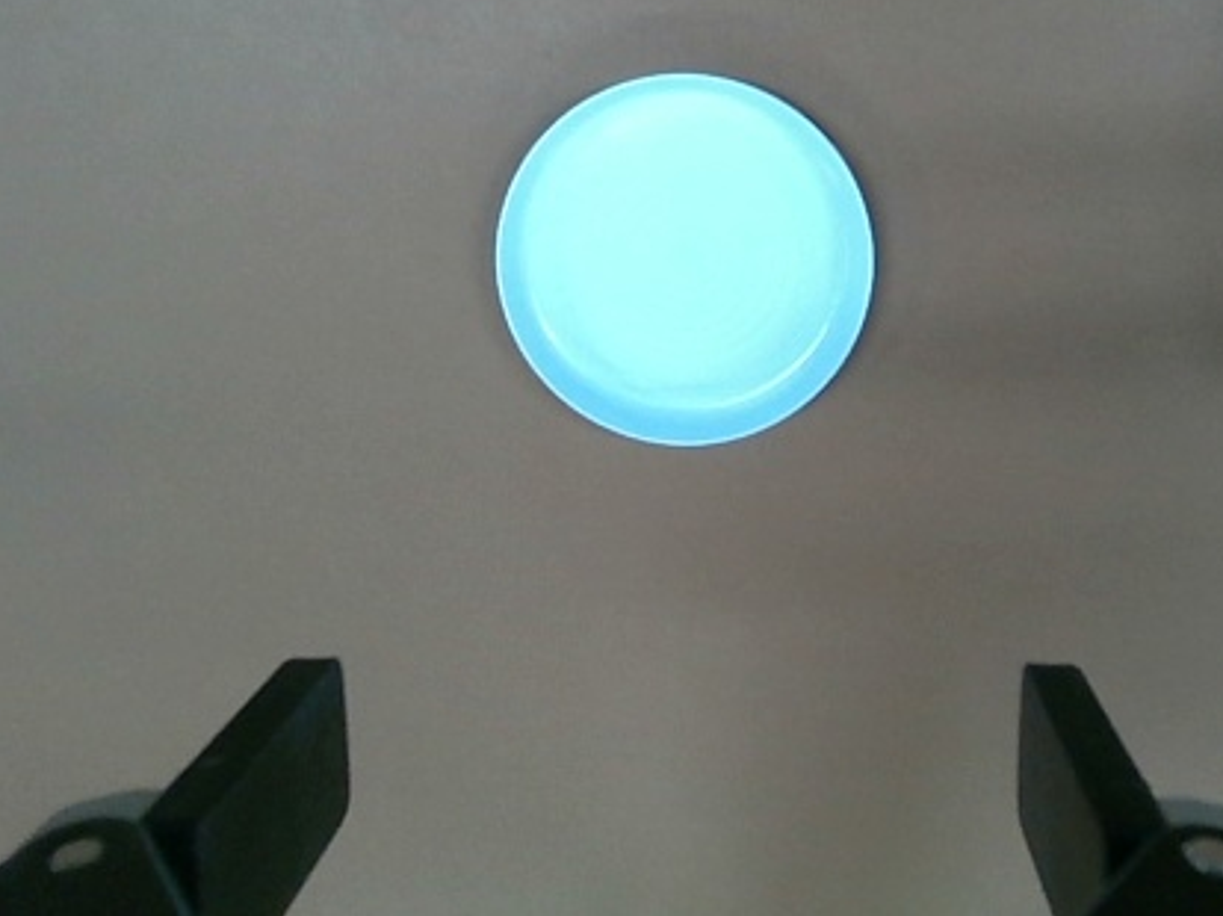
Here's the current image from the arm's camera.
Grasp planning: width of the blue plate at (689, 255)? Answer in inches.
7.4
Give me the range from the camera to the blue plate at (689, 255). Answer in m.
0.579
